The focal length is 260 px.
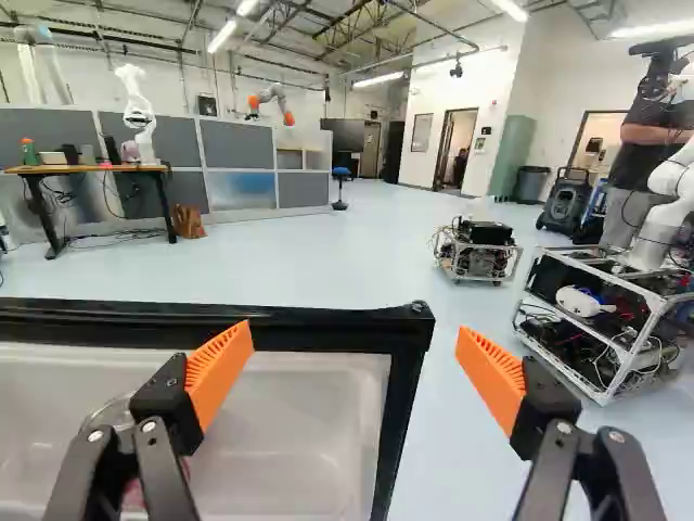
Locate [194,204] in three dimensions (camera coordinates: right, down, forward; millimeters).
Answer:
(-1907, -773, 3021)

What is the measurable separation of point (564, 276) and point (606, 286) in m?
0.15

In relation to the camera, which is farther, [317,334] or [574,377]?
[574,377]

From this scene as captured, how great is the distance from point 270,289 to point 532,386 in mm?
1861

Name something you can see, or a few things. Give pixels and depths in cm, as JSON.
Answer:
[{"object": "fridge door", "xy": [305, 435], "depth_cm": 23.7}]

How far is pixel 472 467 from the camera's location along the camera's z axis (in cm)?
84.5

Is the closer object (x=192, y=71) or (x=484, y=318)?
(x=484, y=318)

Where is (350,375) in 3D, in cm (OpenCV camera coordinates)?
(-0.6, 8.9, 22.0)

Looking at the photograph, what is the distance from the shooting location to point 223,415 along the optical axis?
225 millimetres

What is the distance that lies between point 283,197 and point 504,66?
5728 millimetres

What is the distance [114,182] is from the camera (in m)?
2.51

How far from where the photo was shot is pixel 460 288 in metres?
2.04

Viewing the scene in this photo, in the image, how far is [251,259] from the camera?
7.488ft

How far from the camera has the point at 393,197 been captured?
603.9 cm

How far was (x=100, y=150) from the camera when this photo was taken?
2.36 meters

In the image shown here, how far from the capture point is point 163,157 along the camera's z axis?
2.69 m

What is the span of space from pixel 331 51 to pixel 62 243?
804.0 centimetres

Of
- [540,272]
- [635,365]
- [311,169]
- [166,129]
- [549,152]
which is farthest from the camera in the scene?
[549,152]
